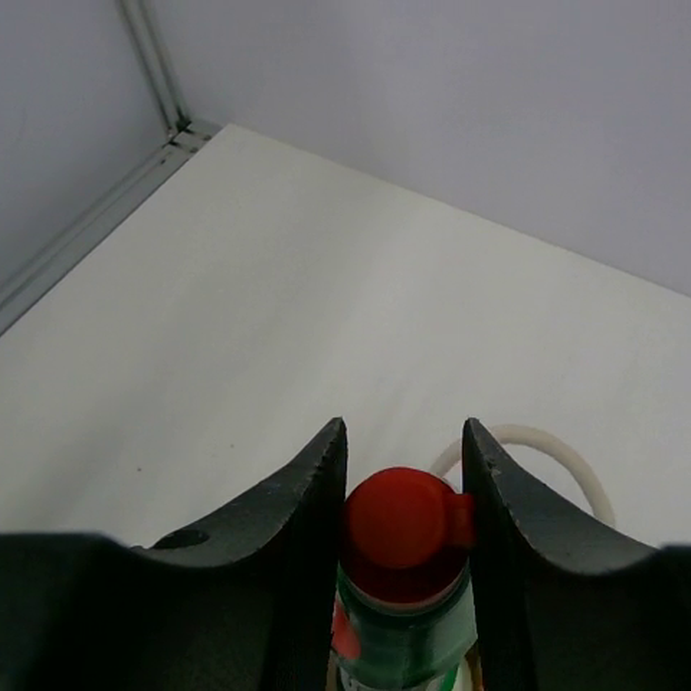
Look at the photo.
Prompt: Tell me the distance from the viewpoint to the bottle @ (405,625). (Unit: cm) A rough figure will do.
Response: approximately 12 cm

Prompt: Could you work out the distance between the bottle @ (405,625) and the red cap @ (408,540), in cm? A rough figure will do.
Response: approximately 3 cm

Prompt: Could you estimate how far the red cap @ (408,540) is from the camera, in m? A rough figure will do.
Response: approximately 0.11 m

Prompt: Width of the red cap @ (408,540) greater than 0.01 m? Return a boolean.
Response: true

